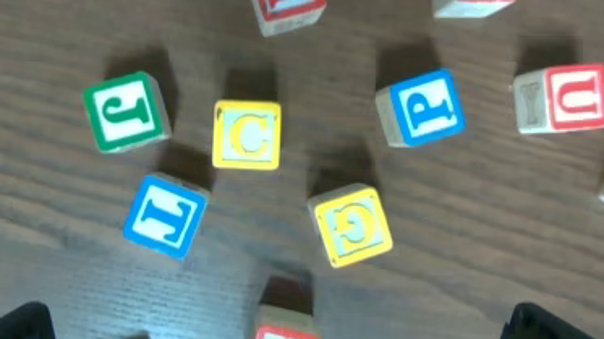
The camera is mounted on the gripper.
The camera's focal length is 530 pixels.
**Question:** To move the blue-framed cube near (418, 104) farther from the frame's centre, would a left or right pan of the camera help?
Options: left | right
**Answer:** left

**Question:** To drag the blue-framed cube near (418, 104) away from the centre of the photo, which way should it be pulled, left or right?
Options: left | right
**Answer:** right

